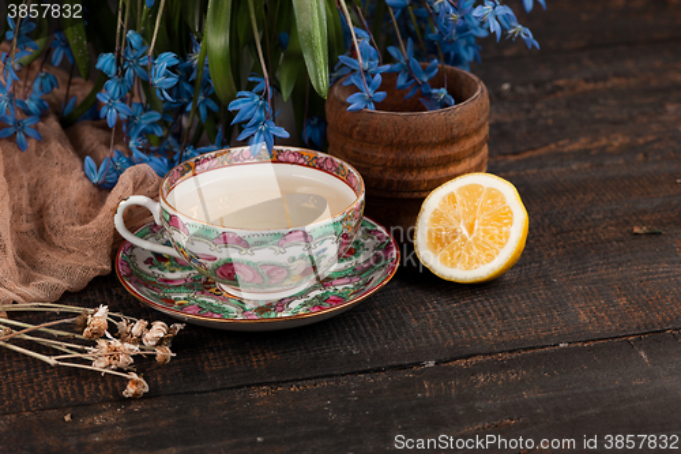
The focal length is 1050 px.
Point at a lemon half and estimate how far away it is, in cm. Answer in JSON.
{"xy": [471, 228], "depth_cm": 54.3}
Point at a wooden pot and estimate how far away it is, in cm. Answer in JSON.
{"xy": [410, 142], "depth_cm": 55.5}
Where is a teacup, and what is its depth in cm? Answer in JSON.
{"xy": [256, 218], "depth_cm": 54.0}
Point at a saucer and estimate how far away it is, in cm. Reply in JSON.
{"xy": [256, 314], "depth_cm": 49.9}
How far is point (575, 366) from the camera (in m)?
0.493
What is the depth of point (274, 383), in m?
0.485
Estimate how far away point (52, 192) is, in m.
0.586
